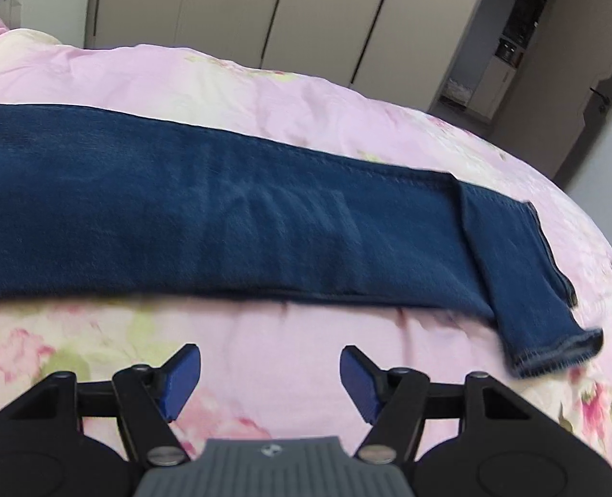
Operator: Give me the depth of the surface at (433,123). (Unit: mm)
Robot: Roughly 575 mm from the viewpoint.
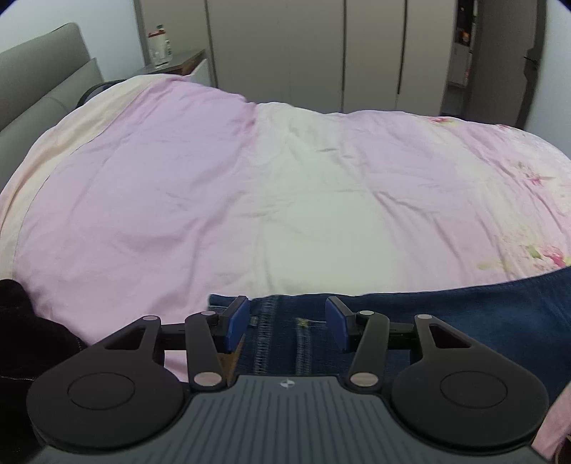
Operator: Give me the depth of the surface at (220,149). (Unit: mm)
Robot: Roughly 514 mm from the viewpoint.
